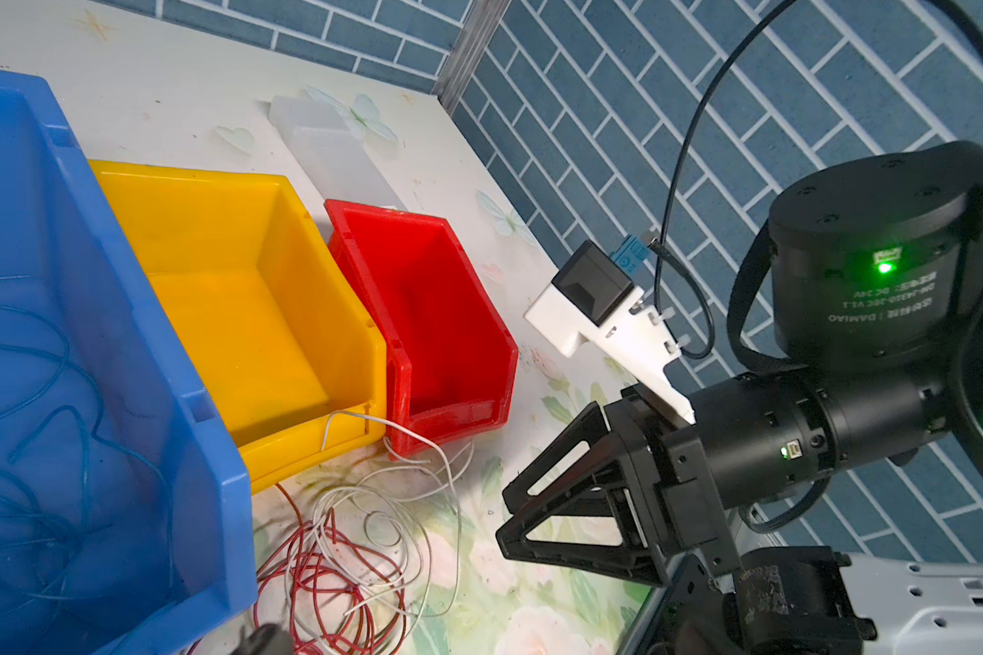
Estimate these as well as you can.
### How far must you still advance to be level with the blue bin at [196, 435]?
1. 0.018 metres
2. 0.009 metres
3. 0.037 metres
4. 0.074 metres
4. 0.074 metres

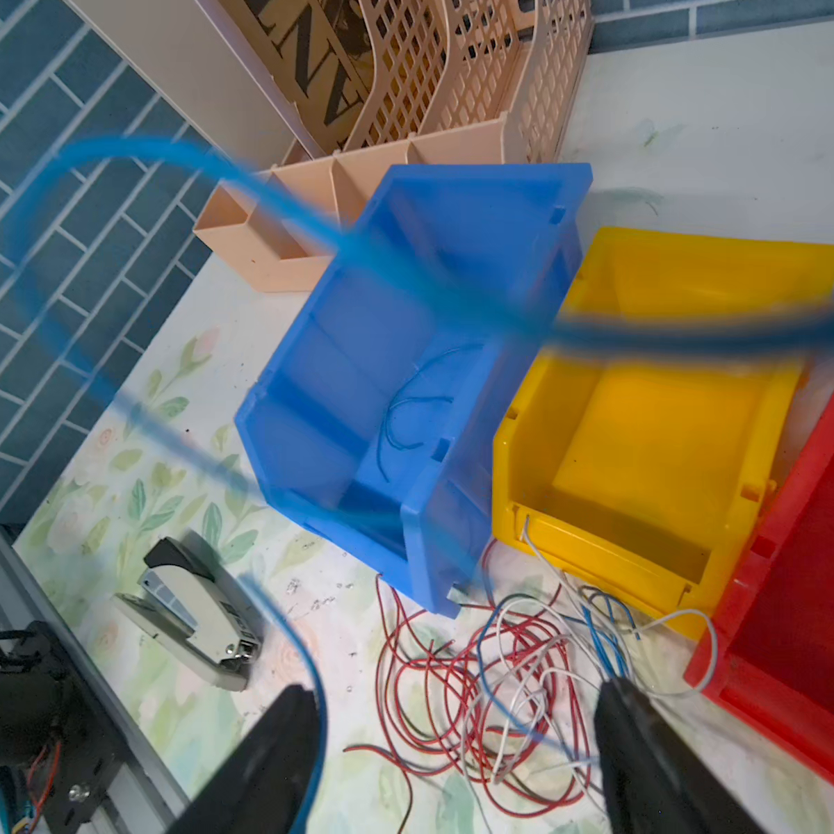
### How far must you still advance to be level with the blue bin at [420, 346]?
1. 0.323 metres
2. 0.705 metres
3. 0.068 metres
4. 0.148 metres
1. 0.323 metres

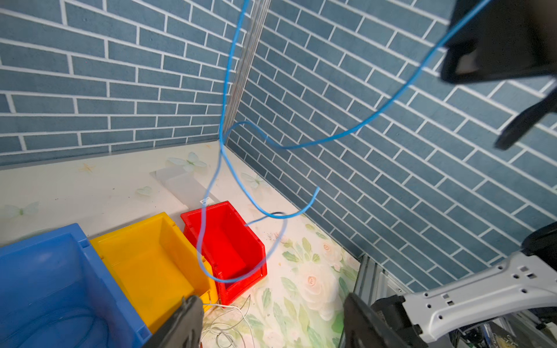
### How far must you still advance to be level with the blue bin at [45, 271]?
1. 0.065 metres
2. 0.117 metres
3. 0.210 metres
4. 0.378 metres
2. 0.117 metres

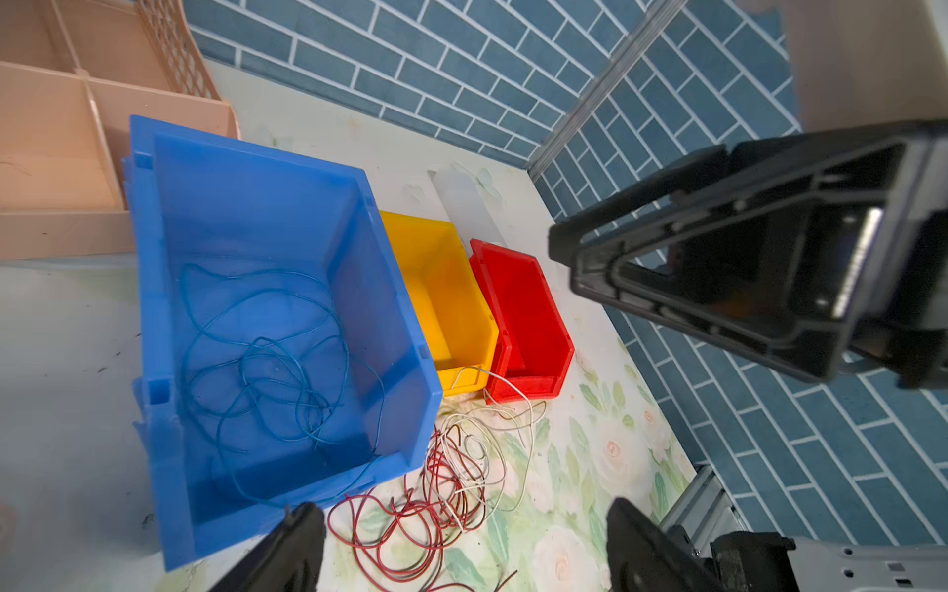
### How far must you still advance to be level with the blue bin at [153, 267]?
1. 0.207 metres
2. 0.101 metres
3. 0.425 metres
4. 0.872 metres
2. 0.101 metres

